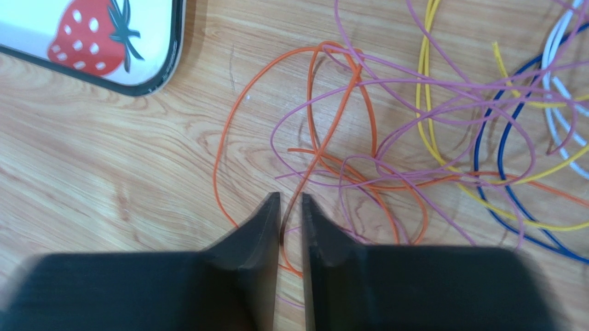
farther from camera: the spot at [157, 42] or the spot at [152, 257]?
spot at [157, 42]
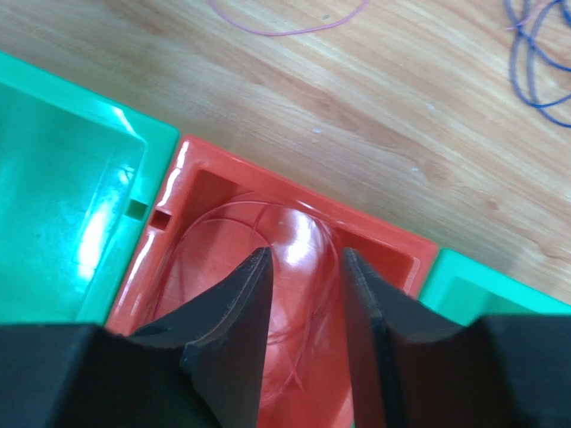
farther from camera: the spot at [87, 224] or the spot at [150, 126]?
spot at [87, 224]
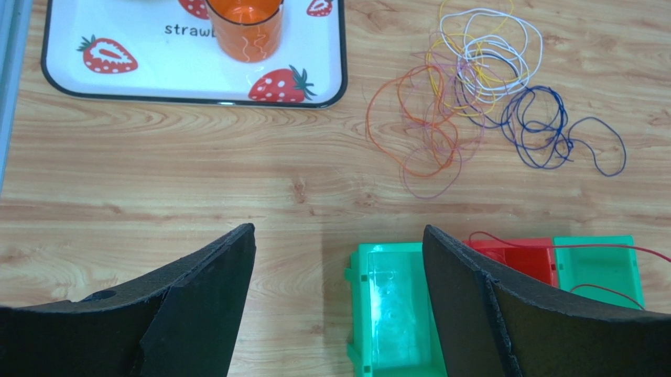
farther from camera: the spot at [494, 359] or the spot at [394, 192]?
spot at [394, 192]
